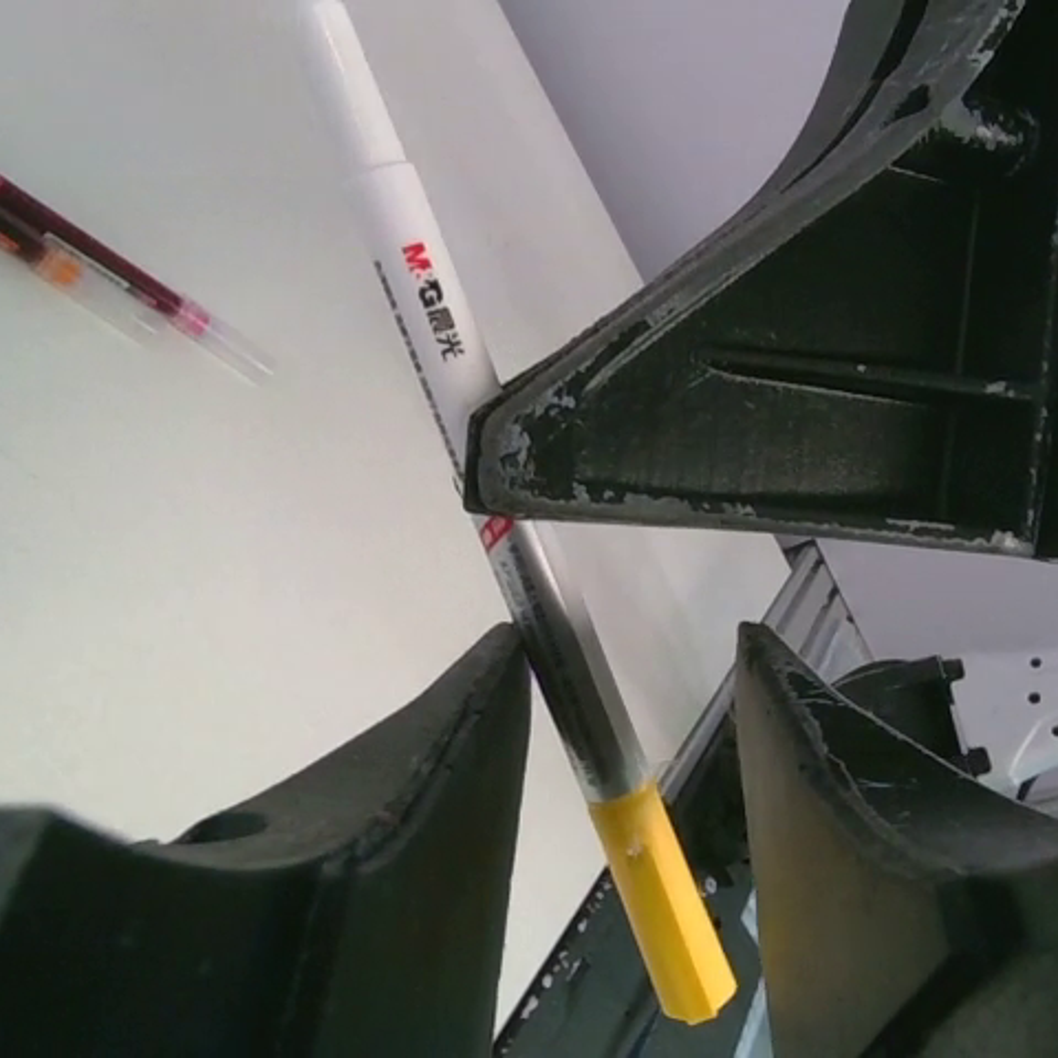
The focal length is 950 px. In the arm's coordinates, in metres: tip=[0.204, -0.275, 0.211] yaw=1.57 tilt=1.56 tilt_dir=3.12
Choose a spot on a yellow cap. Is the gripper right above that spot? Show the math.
Yellow cap: pixel (691, 970)
Spot straight below the gripper: (9, 894)
Error right in the picture ~ 0.025 m
Error up in the picture ~ -0.042 m
Picture right, in the arm's axes = (cos(yaw), sin(yaw)) = (cos(1.57), sin(1.57)) = (0.001, 1.000)
Picture up, in the arm's axes = (-sin(yaw), cos(yaw)) = (-1.000, 0.001)
Move = error right * picture right + error up * picture up = 0.025 * (0.001, 1.000) + (-0.042) * (-1.000, 0.001) = (0.042, 0.025) m
Goal = tip + move = (0.204, -0.275) + (0.042, 0.025) = (0.246, -0.250) m
Length of the move = sqrt(0.042**2 + 0.025**2) = 0.049 m
Lined up (within 0.02 m)? 0.049 >= 0.02, so no
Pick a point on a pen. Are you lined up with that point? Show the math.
Pen: pixel (203, 329)
Spot straight below the gripper: (9, 894)
Error right in the picture ~ -0.014 m, after correcting for the viewing angle (in raw pixels, the point is right of the landing spot)
Error up in the picture ~ 0.209 m
Picture right, in the arm's axes = (cos(yaw), sin(yaw)) = (cos(1.57), sin(1.57)) = (0.001, 1.000)
Picture up, in the arm's axes = (-sin(yaw), cos(yaw)) = (-1.000, 0.001)
Move = error right * picture right + error up * picture up = -0.014 * (0.001, 1.000) + 0.209 * (-1.000, 0.001) = (-0.209, -0.014) m
Goal = tip + move = (0.204, -0.275) + (-0.209, -0.014) = (-0.005, -0.289) m
Length of the move = sqrt((-0.209)**2 + (-0.014)**2) = 0.209 m
Lined up (within 0.02 m)? 0.209 >= 0.02, so no
